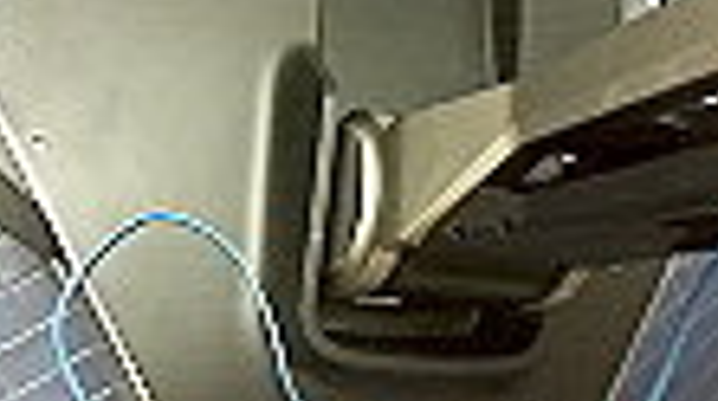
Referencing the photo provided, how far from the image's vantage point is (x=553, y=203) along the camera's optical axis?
0.866 ft

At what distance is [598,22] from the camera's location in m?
0.585

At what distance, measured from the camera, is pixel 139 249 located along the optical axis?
13.94 inches

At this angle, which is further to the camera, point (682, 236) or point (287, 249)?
point (287, 249)

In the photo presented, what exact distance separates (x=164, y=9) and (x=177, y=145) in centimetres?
9.5

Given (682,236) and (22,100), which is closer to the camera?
(682,236)

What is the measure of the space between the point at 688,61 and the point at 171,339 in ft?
0.995

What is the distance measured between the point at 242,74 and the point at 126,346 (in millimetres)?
201

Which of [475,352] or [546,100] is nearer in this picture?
[546,100]

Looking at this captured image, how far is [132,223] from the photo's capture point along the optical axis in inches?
13.90

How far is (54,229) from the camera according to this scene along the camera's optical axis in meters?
0.338

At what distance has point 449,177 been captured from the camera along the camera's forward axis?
0.999 ft

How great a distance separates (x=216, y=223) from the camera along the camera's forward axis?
15.03 inches

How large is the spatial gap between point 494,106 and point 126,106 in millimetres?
231

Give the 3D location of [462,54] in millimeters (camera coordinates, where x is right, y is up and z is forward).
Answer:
(92, 130, 546)

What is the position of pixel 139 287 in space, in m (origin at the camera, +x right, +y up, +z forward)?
(-0.138, -0.055, 0.351)

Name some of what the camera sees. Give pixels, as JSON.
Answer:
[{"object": "thin blue cable", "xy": [249, 281]}]

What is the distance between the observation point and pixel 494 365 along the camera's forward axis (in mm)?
431
